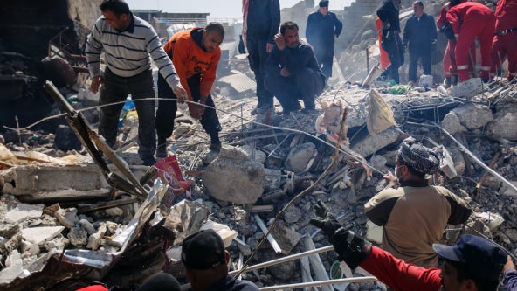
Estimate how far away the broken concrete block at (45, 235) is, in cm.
251.8
